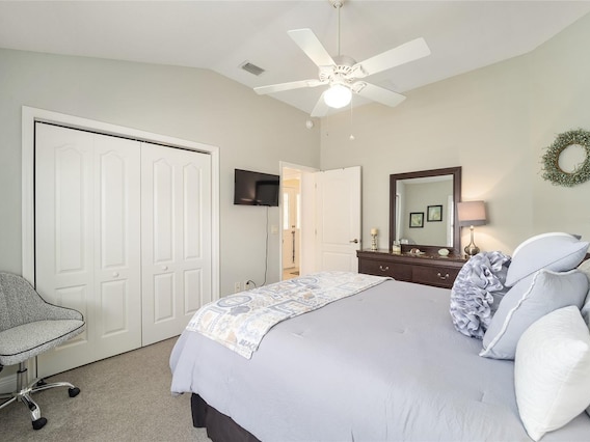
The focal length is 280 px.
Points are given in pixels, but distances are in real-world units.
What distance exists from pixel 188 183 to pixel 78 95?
3.97ft

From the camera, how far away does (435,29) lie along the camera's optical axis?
8.33ft

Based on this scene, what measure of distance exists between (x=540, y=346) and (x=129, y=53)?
11.3ft

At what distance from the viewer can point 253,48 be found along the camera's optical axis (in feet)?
9.30

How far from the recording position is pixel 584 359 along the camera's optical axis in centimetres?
71

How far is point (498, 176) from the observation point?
125 inches

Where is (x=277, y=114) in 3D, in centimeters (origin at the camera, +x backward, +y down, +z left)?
(-416, -158, 26)

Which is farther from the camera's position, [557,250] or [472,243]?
[472,243]

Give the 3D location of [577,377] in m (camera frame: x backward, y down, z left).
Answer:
(-0.72, 0.40, -0.72)

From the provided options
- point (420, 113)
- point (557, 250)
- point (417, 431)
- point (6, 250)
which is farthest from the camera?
point (420, 113)

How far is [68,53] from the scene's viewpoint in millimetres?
2366

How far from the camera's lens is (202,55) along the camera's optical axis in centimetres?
293

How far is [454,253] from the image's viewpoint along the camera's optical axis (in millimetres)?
3399

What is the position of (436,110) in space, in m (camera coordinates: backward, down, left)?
(-3.62, -1.43, -1.83)

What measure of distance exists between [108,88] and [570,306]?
11.5 feet

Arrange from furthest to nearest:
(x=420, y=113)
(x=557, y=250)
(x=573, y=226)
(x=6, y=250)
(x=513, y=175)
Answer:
(x=420, y=113) > (x=513, y=175) > (x=573, y=226) > (x=6, y=250) > (x=557, y=250)

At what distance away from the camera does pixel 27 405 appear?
5.98 feet

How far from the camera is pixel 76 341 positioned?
2491 millimetres

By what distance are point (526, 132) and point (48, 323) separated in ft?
15.6

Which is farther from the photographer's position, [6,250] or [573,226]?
[573,226]

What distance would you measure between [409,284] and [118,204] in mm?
2794

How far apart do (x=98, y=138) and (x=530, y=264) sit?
3.29 metres

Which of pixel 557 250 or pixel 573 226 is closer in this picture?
pixel 557 250
